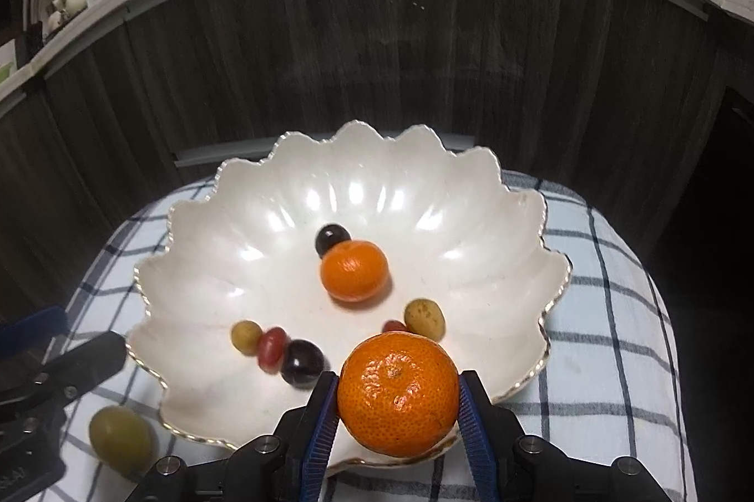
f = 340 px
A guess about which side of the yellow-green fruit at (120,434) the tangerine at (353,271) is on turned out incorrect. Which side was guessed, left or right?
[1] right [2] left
[2] left
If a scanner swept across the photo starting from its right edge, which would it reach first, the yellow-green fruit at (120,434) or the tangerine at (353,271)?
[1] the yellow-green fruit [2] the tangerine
[2] the tangerine
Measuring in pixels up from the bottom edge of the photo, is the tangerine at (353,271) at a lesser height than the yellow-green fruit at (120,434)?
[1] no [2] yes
[1] no
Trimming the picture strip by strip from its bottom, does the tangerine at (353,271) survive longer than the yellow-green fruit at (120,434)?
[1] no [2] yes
[2] yes
